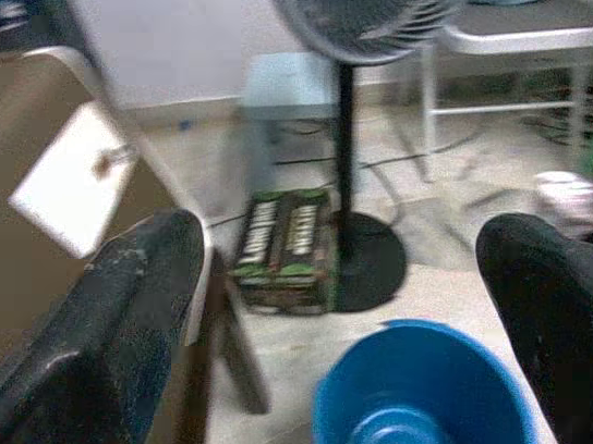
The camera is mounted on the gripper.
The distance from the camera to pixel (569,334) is 6.8 cm.
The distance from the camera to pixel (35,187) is 24.3 cm.
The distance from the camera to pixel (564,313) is 6.9 cm.
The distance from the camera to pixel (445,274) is 97.7 cm.
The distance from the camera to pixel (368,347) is 66.2 cm.
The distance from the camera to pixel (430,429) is 76.2 cm.
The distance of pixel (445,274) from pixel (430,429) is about 33.6 cm.
